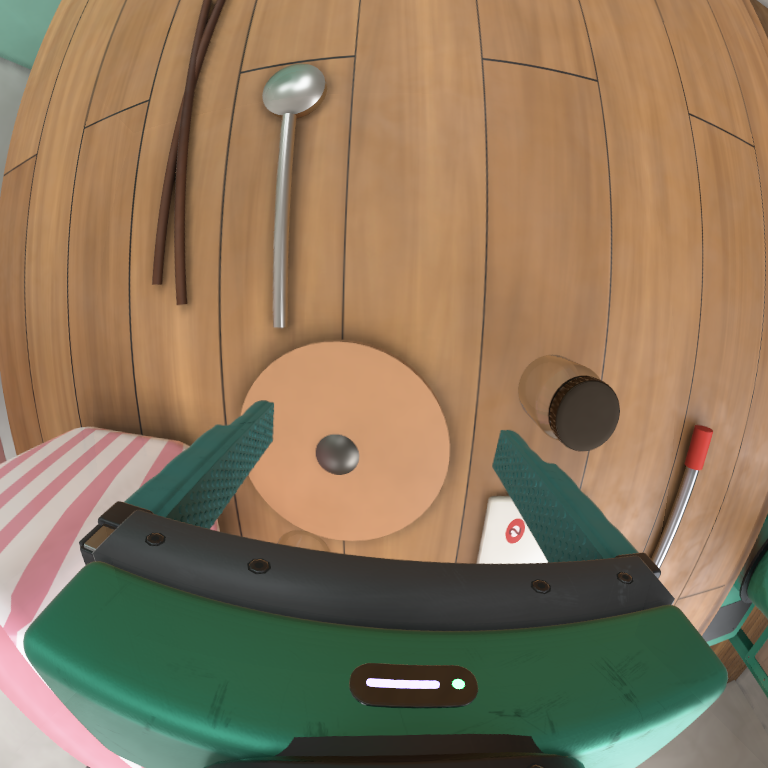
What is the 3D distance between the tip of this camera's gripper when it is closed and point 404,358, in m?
0.10

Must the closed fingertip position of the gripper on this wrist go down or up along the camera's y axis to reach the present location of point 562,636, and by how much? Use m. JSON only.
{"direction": "down", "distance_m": 0.016}

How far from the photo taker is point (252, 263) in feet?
0.93

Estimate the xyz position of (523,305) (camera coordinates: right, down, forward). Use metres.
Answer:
(0.109, -0.062, 0.272)

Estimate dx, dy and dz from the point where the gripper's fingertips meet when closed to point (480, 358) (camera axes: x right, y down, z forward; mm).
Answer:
(75, -50, 79)

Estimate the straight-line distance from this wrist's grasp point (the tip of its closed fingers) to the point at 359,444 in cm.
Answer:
8.7

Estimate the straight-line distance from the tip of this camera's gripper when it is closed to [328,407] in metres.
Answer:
0.09

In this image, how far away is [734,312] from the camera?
0.815 ft

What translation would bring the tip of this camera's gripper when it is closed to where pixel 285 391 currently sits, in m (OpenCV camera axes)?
(-0.080, -0.024, 0.082)

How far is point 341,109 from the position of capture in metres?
0.25

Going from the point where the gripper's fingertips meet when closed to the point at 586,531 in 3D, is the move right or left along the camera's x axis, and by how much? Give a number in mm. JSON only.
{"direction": "right", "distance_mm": 67}

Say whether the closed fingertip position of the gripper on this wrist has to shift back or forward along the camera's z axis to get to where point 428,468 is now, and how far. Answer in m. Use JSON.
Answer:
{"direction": "forward", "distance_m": 0.087}

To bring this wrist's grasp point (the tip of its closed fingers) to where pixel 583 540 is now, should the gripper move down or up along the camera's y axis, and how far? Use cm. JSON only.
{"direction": "down", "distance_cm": 2.2}

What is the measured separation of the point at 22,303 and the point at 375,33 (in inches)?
20.50

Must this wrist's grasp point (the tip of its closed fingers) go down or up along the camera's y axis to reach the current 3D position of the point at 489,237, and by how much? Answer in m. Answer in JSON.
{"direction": "up", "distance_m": 0.143}

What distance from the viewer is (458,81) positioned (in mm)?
233

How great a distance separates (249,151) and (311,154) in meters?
0.06

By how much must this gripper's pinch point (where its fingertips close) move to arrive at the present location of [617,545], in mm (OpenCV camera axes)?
(74, 23, -110)

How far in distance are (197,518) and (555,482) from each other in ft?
0.45

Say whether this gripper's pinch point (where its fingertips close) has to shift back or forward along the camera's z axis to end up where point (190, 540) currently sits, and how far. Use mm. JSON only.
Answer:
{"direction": "back", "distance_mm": 140}
